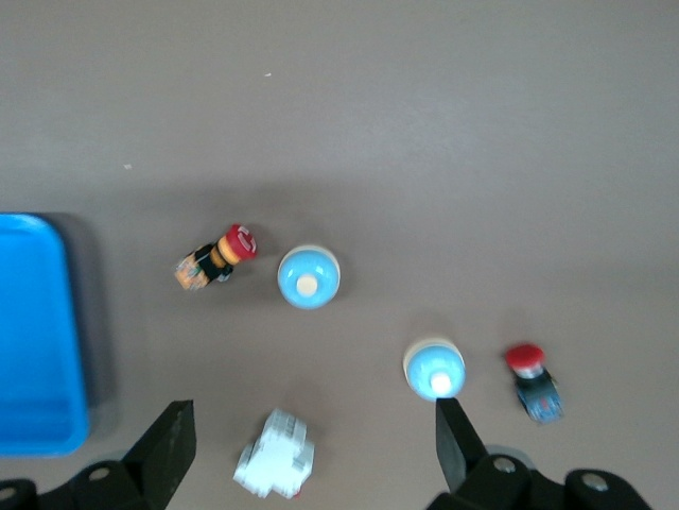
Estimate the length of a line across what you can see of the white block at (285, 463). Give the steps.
Actual size ≈ 6.7 cm
Edges: (255, 442), (306, 478)
Size in pixels = √((306 - 255)² + (478 - 442)²) = 62 px
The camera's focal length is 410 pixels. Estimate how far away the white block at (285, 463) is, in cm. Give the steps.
Distance from the camera = focal length × actual size / size in pixels = 410 × 6.7 / 62 = 44.3 cm
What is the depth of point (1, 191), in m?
0.414
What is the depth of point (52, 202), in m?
0.416
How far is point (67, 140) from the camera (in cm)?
40.4
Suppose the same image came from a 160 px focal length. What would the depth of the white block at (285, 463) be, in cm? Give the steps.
Distance from the camera = focal length × actual size / size in pixels = 160 × 6.7 / 62 = 17.3 cm
